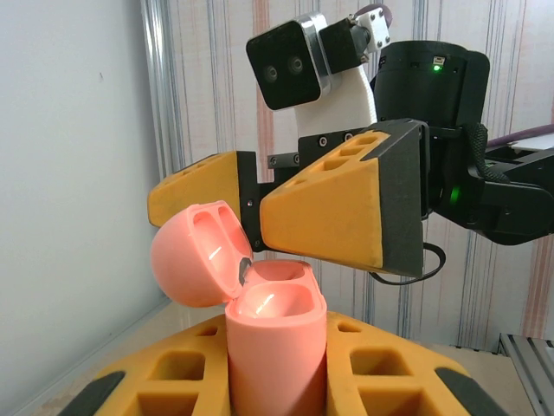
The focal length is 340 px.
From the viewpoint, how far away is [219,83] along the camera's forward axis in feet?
2.447

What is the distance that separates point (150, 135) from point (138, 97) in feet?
0.310

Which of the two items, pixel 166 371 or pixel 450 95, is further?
pixel 450 95

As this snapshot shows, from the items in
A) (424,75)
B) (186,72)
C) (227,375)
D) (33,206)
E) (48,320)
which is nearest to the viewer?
(227,375)

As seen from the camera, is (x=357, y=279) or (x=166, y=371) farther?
(x=357, y=279)

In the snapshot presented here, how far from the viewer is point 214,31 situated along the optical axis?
0.724 metres

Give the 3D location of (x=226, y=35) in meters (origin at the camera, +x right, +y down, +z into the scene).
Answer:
(-0.101, -0.364, 0.717)

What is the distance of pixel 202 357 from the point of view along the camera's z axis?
0.225ft

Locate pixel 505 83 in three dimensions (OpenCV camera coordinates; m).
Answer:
(0.392, -0.206, 0.564)

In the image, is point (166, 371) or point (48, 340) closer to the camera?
point (166, 371)

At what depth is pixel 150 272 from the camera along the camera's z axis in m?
0.881

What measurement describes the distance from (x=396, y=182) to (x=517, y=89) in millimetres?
610

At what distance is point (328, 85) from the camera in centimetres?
17.7

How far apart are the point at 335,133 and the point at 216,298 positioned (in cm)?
12.6

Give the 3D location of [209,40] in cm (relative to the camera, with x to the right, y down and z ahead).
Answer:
(-13.9, -36.1, 73.2)

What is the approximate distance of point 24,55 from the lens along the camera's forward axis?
1.835 ft

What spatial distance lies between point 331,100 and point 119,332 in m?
0.774

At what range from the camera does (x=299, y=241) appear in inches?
4.12

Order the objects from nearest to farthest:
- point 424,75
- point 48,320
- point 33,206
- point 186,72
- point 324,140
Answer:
point 324,140
point 424,75
point 33,206
point 48,320
point 186,72

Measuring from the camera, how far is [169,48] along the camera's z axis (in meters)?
0.769

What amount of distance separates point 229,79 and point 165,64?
16.7 cm

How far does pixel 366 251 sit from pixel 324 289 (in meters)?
0.686

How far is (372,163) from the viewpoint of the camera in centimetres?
10.3
